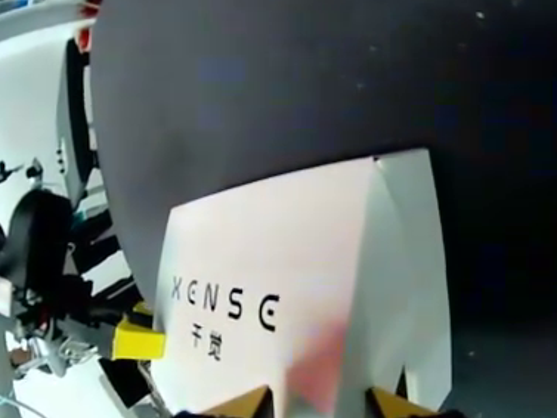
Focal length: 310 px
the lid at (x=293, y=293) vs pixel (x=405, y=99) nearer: the lid at (x=293, y=293)
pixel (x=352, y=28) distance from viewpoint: 14.4 cm
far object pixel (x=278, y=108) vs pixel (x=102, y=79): pixel (x=102, y=79)
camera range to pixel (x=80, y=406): 225.6 cm
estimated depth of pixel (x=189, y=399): 16.1 cm
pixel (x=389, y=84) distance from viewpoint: 13.8 cm
